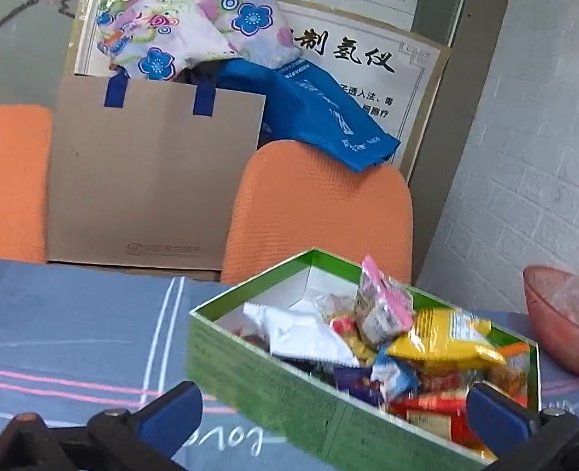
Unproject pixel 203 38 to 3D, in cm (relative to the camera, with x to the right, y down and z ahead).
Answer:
(-17.5, -38.9, 72.5)

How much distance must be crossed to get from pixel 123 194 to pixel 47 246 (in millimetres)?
199

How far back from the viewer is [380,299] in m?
0.312

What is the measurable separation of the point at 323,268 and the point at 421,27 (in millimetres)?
788

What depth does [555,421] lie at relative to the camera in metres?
0.075

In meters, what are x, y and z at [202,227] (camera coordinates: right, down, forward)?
(-0.173, -0.019, 0.801)

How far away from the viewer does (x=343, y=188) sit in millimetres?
736

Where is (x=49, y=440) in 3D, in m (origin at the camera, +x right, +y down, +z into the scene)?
(-0.058, 0.045, 0.075)

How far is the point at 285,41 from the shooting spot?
80.2 cm

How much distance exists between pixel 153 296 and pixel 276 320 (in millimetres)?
184

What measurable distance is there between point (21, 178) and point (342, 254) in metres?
0.668

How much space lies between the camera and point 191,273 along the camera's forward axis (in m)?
0.822

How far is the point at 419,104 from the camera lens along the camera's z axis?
1.009 metres

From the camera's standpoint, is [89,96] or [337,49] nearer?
[89,96]

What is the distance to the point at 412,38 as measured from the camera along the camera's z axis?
920mm

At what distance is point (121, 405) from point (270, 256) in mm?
449

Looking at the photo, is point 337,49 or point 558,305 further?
point 337,49

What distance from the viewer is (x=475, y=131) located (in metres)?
1.009

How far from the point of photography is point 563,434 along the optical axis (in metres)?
0.069

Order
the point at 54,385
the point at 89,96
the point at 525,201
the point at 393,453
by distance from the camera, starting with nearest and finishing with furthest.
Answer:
the point at 393,453
the point at 54,385
the point at 89,96
the point at 525,201

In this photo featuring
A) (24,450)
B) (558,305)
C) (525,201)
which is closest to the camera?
(24,450)

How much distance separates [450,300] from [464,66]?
0.641 m

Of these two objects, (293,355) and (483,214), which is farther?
(483,214)
